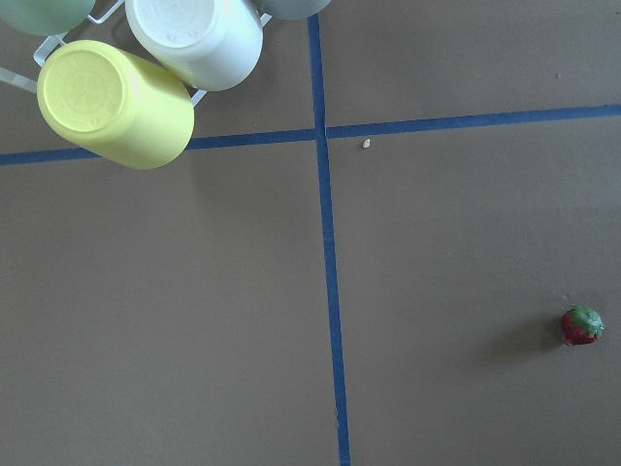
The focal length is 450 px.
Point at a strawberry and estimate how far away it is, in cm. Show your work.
Location: (583, 324)
Opposite edges: (581, 306), (584, 344)
Span in pixels = sqrt((584 - 581)^2 + (344 - 306)^2) = 38 px
True span ≈ 3.1 cm
Distance = focal length * true span / span in pixels = 450 * 3.1 / 38 = 36.7 cm
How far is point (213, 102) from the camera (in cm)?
39.7
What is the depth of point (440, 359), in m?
0.406
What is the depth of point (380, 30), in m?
0.387
